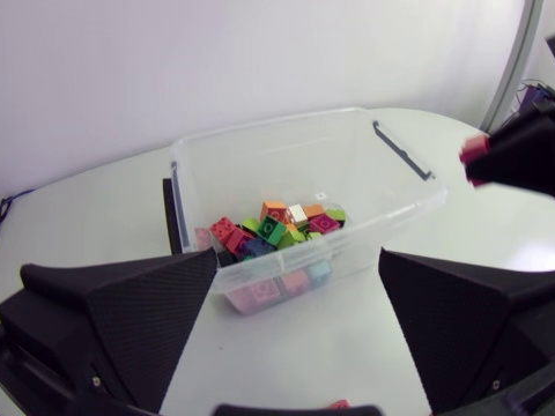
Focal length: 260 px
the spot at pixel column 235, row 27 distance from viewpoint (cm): 43.3
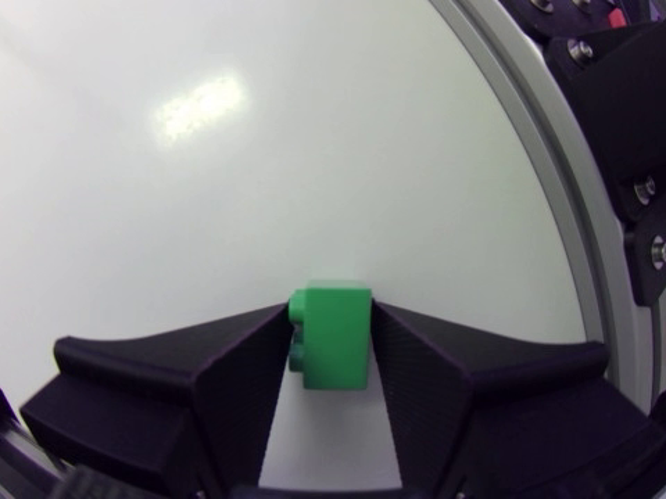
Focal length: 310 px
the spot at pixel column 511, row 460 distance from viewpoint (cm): 3.1
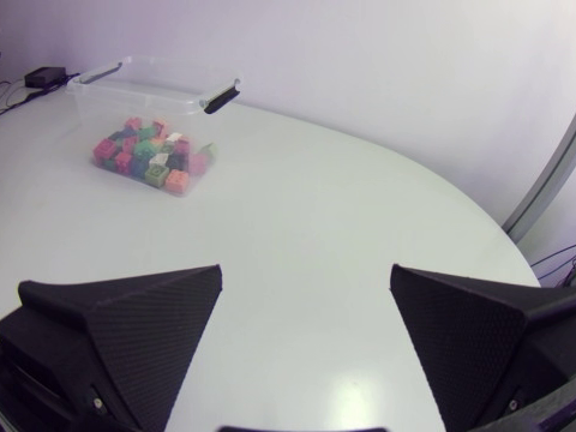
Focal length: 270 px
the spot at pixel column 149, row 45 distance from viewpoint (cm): 66.2
